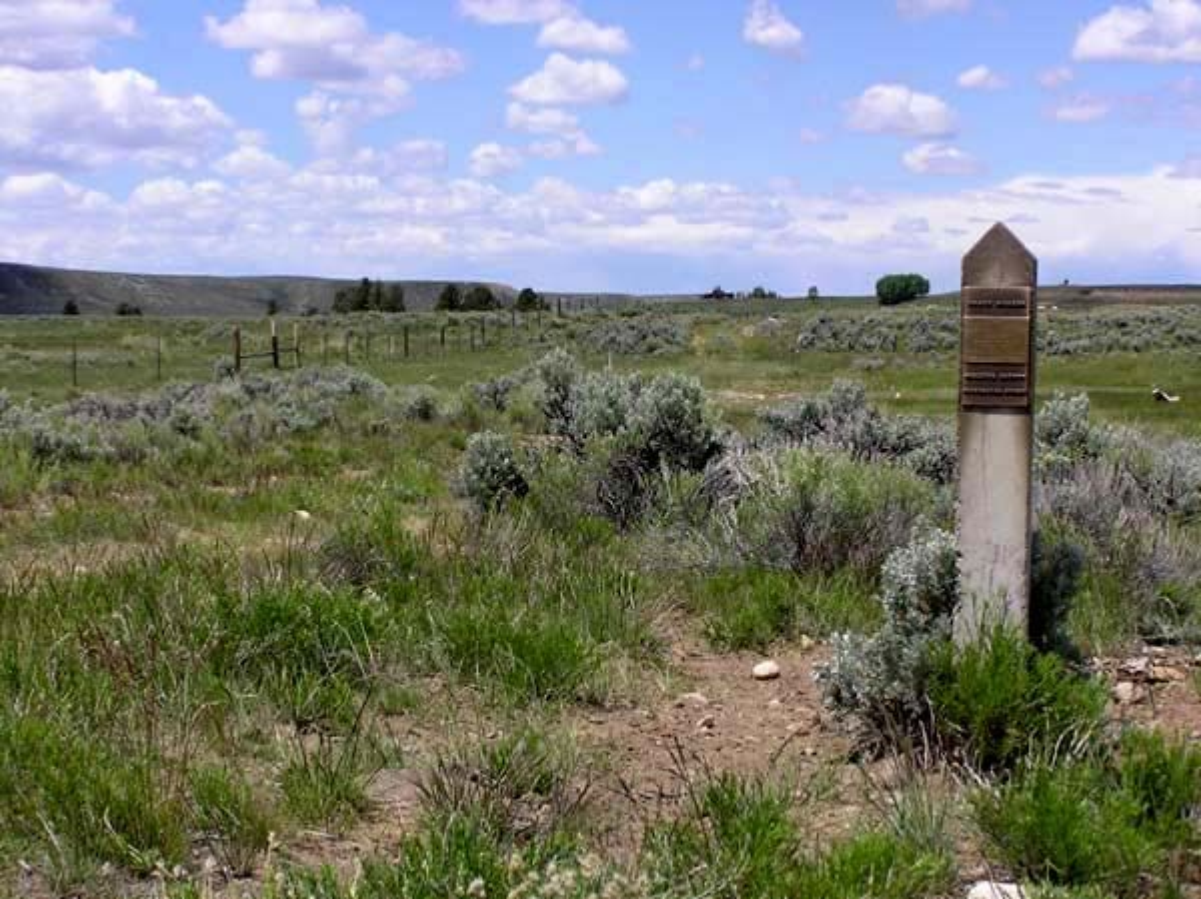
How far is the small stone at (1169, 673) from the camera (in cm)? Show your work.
Endpoints: (1149, 675), (1185, 675)
Physical size ~ 15.6 cm
Size in pixels = 1185 - 1149 = 36 px
Focal length ~ 1430 px
Depth = focal length * physical size / size in pixels = 1430 * 15.6 / 36 = 619.7 cm
